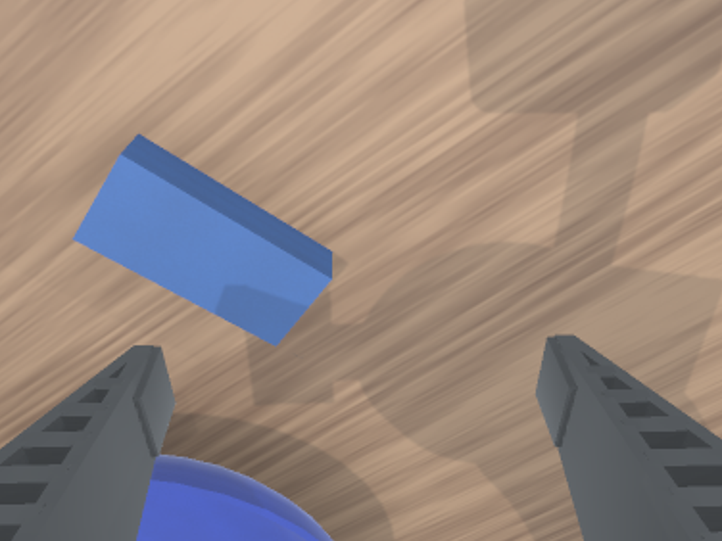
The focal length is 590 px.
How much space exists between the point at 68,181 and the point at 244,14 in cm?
6.7

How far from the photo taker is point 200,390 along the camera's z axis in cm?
19.9

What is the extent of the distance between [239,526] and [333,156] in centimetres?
15.5

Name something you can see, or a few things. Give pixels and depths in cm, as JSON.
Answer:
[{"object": "block", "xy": [204, 242], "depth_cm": 15.3}]

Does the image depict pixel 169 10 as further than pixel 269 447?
No

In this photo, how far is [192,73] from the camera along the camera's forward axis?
0.14 m

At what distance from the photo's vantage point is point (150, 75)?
14.4 centimetres

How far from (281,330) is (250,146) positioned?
0.171 feet

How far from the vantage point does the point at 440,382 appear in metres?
0.20

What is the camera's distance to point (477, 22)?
0.460 ft

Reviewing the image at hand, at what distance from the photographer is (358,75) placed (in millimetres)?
146

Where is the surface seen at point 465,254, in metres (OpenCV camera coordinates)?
(0.031, -0.005, 0.175)

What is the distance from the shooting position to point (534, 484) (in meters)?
0.23

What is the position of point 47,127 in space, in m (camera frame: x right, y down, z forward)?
(-0.081, -0.037, 0.150)

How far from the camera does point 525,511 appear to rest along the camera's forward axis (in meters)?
0.24

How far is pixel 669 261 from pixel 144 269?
0.15 m
